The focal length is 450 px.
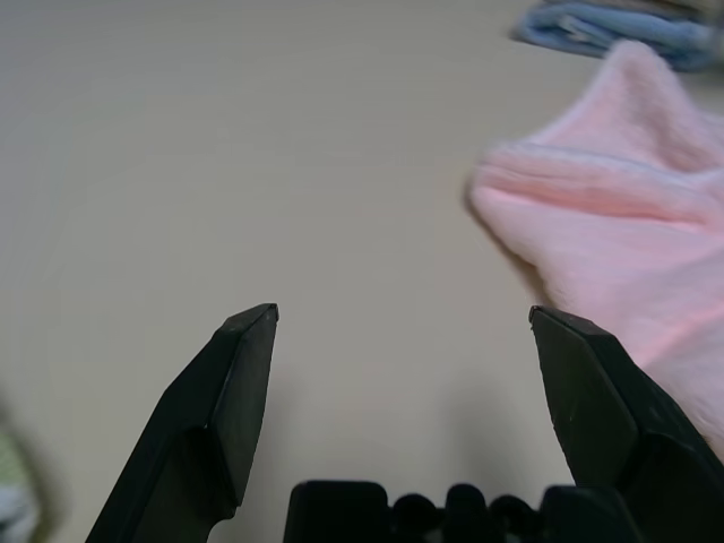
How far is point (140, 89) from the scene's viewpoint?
0.420m

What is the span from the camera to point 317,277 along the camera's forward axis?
9.04 inches

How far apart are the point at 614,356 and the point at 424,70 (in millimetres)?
395

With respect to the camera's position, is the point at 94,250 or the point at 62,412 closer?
the point at 62,412

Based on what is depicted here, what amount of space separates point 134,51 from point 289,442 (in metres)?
0.515

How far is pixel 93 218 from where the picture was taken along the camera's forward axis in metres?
0.276

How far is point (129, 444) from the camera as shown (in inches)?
6.76

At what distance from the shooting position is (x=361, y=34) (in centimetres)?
50.4

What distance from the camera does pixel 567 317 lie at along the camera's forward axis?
0.108 meters

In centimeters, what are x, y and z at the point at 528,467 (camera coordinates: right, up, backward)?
(5.9, -6.7, -15.8)

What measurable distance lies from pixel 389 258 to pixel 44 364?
169 mm

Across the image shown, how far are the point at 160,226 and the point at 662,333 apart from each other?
26.6 cm

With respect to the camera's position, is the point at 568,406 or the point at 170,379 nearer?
the point at 568,406

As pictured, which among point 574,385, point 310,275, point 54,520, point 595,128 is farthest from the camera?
point 595,128

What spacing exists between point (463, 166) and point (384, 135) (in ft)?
0.232

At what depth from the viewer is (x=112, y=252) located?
25.2cm

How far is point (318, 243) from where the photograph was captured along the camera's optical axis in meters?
0.248

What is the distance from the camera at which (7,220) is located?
0.280m

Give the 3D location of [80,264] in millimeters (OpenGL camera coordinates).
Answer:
(-158, 9, -247)

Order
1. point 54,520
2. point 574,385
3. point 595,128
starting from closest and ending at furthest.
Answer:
point 574,385
point 54,520
point 595,128

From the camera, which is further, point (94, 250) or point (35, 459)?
point (94, 250)

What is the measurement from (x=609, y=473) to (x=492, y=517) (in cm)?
3.4

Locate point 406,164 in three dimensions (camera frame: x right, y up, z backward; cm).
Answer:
(3.0, 7.8, -30.2)
